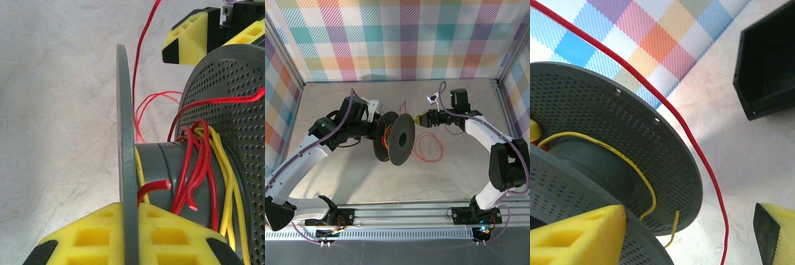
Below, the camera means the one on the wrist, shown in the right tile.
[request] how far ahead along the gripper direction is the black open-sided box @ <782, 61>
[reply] ~35.9 cm
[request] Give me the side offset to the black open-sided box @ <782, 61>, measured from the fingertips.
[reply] right 17.9 cm
